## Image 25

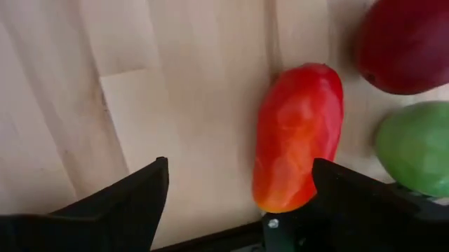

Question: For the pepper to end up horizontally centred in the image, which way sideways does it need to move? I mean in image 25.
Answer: left

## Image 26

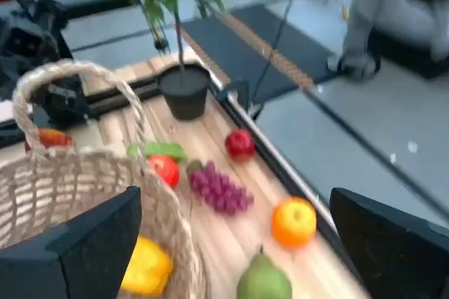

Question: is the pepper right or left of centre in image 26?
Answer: left

